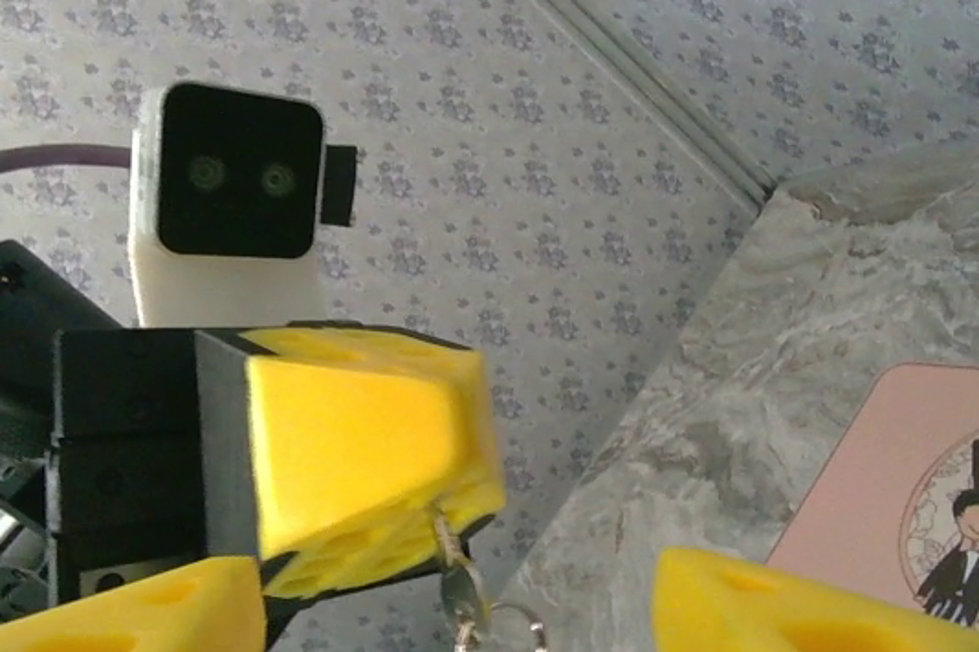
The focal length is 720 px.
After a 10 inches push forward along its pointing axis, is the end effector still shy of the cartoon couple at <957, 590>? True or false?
False

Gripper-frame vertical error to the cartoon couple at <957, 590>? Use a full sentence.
The up/down offset of the cartoon couple at <957, 590> from the tool axis, in the gripper's frame, is 0.162 meters down.

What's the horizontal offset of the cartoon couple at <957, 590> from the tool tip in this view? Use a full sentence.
Compared with the fingertips, the cartoon couple at <957, 590> sits off to the side by 0.215 meters to the right.

